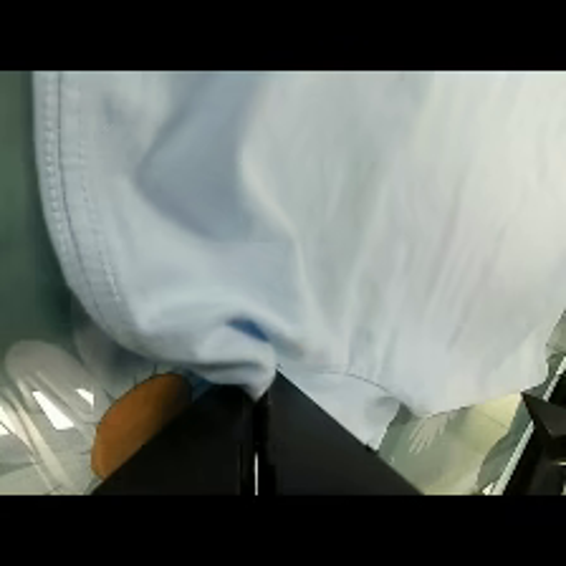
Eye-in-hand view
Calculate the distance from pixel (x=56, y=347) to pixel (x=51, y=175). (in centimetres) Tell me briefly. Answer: Straight-line distance, pixel (x=56, y=347) to pixel (x=51, y=175): 4.6 cm.
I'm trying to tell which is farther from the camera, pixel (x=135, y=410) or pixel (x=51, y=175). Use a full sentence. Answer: Of pixel (x=135, y=410) and pixel (x=51, y=175), the more remote from the camera is pixel (x=135, y=410).
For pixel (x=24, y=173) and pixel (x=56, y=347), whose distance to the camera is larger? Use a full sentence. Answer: Comparing pixel (x=24, y=173) with pixel (x=56, y=347), the object at greater depth is pixel (x=56, y=347).
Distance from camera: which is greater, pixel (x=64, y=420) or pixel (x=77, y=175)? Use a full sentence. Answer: Comparing pixel (x=77, y=175) and pixel (x=64, y=420), the more distant object is pixel (x=64, y=420).
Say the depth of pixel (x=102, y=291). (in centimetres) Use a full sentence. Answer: From the lens, pixel (x=102, y=291) is about 14.0 cm away.
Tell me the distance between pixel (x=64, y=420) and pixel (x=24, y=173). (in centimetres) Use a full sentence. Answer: Measured point to point, pixel (x=64, y=420) and pixel (x=24, y=173) are 7.1 cm apart.
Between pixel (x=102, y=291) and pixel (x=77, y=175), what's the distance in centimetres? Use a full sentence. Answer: The direct distance between pixel (x=102, y=291) and pixel (x=77, y=175) works out to 2.7 cm.
